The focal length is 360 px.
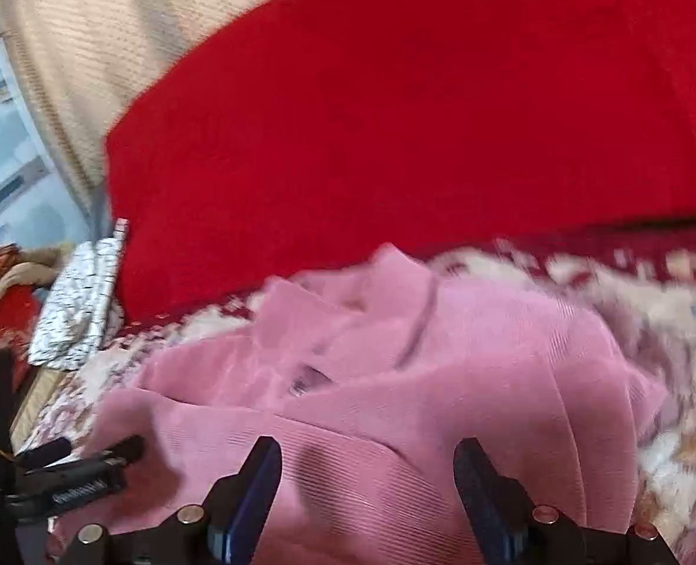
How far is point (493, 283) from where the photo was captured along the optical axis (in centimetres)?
21.5

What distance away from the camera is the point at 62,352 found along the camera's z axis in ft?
1.976

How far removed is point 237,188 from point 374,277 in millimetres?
358

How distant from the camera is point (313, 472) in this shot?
0.465 ft

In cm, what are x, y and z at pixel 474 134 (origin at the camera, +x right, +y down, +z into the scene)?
(13.4, -16.8, 36.0)

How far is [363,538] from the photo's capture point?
0.113 m

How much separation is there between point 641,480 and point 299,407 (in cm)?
17.6

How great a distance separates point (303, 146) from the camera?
18.37 inches

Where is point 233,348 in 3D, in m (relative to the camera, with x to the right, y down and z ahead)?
(-0.107, 0.059, 0.322)

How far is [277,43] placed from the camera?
0.487 meters

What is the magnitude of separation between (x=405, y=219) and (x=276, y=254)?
182 millimetres

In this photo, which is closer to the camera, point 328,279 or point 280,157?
point 328,279

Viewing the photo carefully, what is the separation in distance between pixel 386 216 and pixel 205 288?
1.037ft

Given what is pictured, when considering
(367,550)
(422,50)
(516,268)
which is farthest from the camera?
(422,50)

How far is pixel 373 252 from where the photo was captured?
419mm

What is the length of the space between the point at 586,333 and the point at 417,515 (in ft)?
0.378

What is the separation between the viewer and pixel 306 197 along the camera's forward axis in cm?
46.2

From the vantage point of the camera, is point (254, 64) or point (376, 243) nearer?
point (376, 243)

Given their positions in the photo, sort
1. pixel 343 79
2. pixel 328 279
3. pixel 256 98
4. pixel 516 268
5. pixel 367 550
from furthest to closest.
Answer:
pixel 256 98
pixel 343 79
pixel 328 279
pixel 516 268
pixel 367 550

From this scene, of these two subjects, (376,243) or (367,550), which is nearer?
(367,550)

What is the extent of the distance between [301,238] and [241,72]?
33.2 cm

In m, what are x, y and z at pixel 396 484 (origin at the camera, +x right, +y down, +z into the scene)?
(0.019, 0.079, 0.126)

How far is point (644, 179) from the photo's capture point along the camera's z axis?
26.5 centimetres
